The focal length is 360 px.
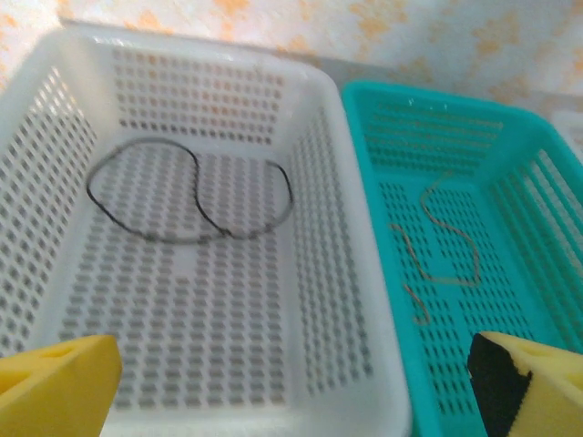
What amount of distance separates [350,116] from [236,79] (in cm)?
12.2

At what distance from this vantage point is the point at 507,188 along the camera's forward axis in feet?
1.43

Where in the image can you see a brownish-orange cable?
(465, 236)

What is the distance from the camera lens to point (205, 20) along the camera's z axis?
33.4 cm

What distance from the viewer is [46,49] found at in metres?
0.29

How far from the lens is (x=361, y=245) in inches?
9.87

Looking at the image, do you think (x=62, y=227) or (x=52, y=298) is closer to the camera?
(x=52, y=298)

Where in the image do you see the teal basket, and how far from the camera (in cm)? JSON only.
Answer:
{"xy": [419, 96], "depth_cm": 38.2}

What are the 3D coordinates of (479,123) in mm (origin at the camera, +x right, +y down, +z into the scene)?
(224, -112, 414)

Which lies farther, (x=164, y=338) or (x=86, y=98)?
(x=86, y=98)

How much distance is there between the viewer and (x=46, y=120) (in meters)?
0.28

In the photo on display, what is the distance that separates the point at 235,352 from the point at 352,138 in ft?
0.67

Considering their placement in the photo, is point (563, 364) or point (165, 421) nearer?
point (563, 364)

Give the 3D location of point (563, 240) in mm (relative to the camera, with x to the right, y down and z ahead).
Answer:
(287, 22, 368)

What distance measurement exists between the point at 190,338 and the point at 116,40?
272 millimetres

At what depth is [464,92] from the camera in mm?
444

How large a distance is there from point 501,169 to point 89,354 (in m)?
0.49

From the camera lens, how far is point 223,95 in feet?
1.21

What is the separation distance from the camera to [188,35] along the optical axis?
343mm
